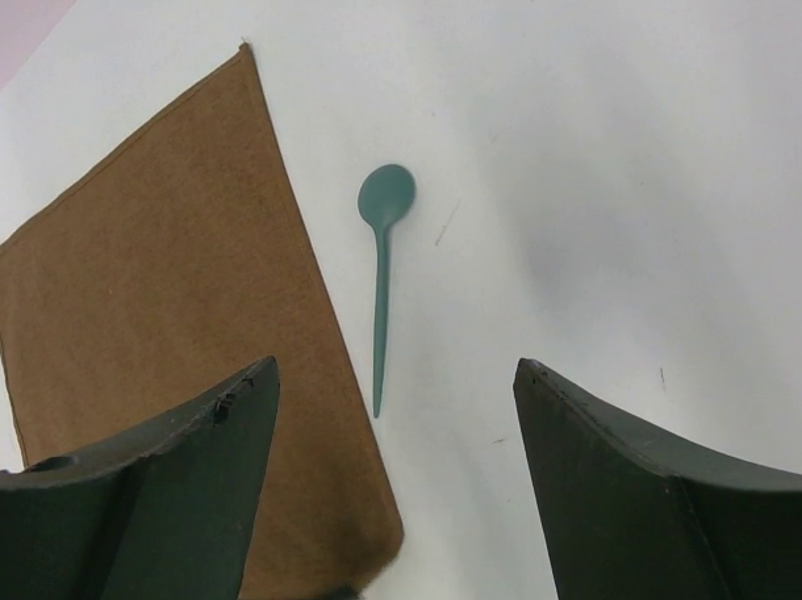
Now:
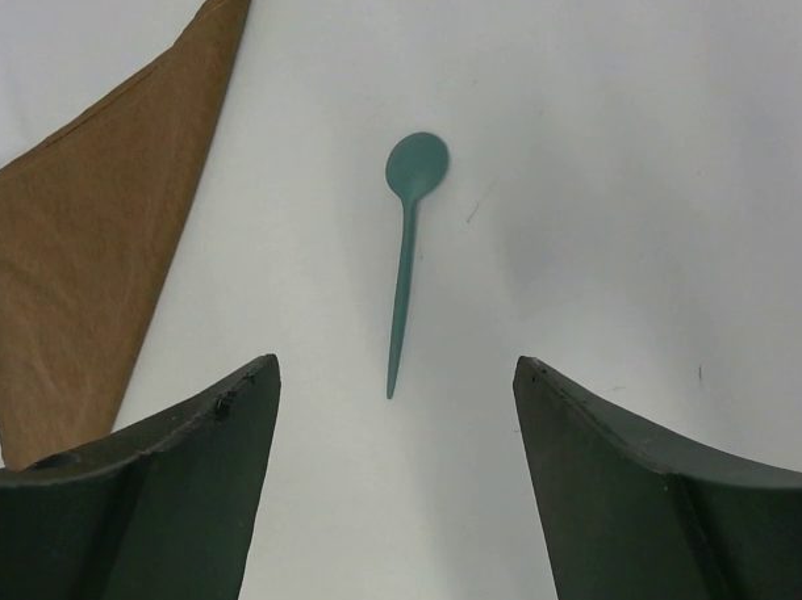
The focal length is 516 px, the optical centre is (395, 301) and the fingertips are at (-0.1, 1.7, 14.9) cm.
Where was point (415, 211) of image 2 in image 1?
[387, 237]
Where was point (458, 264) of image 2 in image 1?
[430, 285]
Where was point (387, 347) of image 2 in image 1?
[370, 368]
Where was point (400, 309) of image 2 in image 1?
[380, 331]
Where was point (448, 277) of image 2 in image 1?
[422, 298]
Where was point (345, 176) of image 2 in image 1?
[322, 209]
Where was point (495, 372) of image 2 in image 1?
[475, 385]
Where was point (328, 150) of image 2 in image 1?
[306, 186]
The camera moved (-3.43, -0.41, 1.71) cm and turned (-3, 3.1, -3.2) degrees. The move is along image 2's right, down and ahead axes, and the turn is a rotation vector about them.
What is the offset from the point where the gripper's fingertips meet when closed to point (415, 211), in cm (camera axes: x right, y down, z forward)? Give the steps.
Match in image 1: (387, 237)
Lens distortion: small
With the camera's turn undone = (387, 237) rotated by (3, -3.1, 3.2) degrees = (363, 208)
Shift in x = 363 - 415 = -52 px
Pixels from centre = 363 - 395 = -32 px
Depth = (focal length · move right - pixels from centre · move ahead) / shift = (516 · (-3.43) - (-32) · 1.71) / (-52) = (-1769.88 - (-54.72)) / (-52) = -1715.16 / (-52) = 33.0 cm
Right of the camera = (x - centre x) · depth / focal length = (415 - 395) · 33.0 / 516 = 1.3 cm
Down from the camera = (y - centre y) · depth / focal length = (211 - 301) · 33.0 / 516 = -5.8 cm
From the fingertips = (right, down, depth) - fingertips = (1.3, -5.8, 33.0) - (-0.1, 1.7, 14.9) = (1.4, -7.5, 18.1) cm
Between the fingers? no
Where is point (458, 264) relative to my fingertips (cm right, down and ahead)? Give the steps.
Match in image 1: (430, 285)
Lens distortion: small
With the camera's turn undone = (430, 285) rotated by (3, -3.1, 3.2) degrees = (404, 259)
Shift in x = 404 - 458 = -54 px
Pixels from centre = 404 - 395 = 9 px
Depth = (focal length · move right - pixels from centre · move ahead) / shift = (516 · (-3.43) - 9 · 1.71) / (-54) = (-1769.88 - 15.39) / (-54) = -1785.27 / (-54) = 33.1 cm
Right of the camera = (x - centre x) · depth / focal length = (458 - 395) · 33.1 / 516 = 4.0 cm
Down from the camera = (y - centre y) · depth / focal length = (264 - 301) · 33.1 / 516 = -2.4 cm
From the fingertips = (right, down, depth) - fingertips = (4.0, -2.4, 33.1) - (-0.1, 1.7, 14.9) = (4.1, -4.1, 18.2) cm
Between the fingers? no
